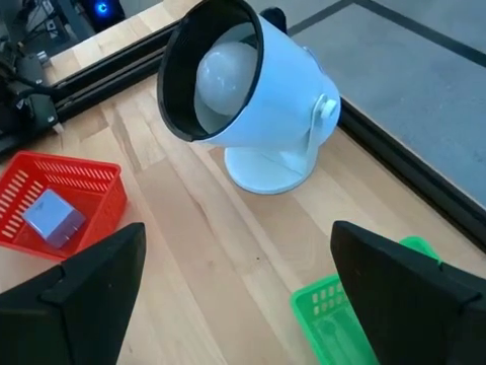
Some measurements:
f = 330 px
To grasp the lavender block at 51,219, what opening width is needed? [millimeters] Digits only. 59
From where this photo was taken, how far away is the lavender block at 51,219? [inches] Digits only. 14.5
